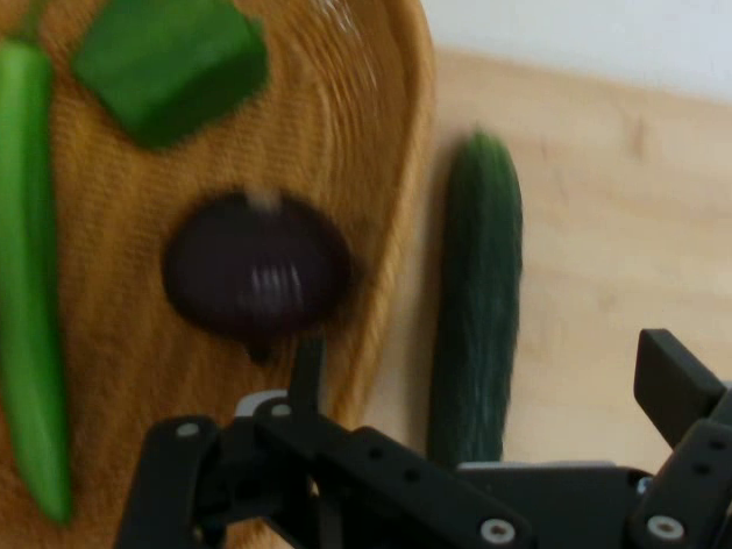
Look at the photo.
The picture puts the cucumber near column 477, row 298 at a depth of 13.0 inches.
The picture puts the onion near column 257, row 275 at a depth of 10.9 inches.
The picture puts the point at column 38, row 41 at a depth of 14.6 inches.
